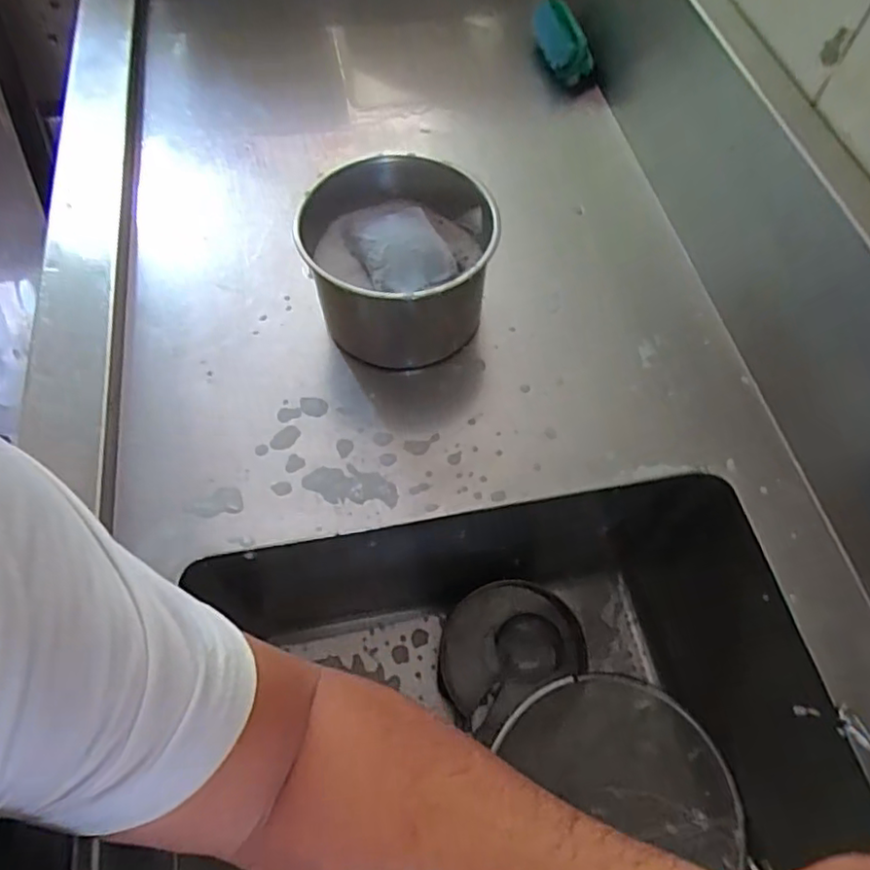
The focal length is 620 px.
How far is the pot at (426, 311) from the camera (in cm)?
59.9
